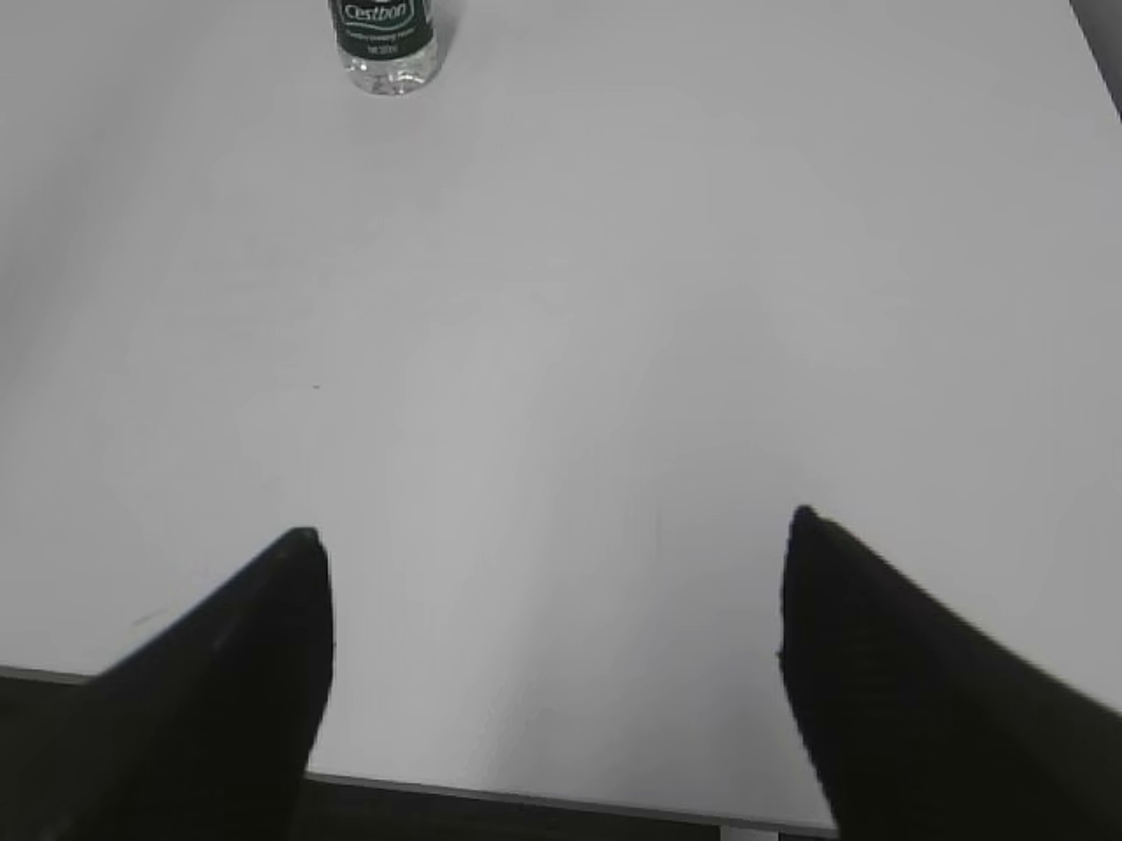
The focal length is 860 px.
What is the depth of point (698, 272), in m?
0.451
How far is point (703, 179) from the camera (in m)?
0.493
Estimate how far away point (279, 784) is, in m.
0.101
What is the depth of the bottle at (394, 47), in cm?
51.8
